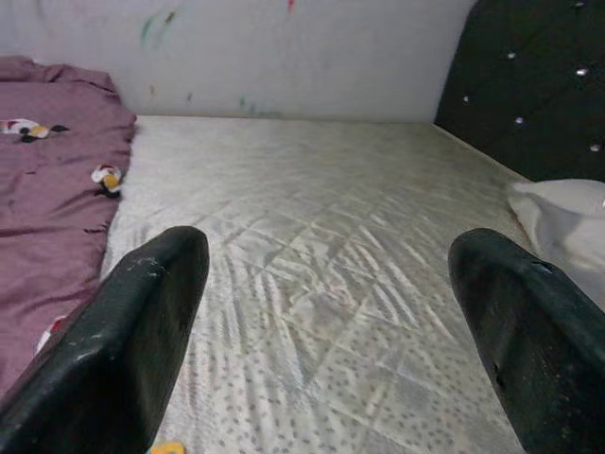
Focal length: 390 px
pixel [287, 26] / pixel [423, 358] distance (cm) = 110.5
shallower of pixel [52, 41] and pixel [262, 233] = pixel [262, 233]
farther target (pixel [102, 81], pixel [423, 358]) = pixel [102, 81]
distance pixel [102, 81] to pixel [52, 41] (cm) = 15.7
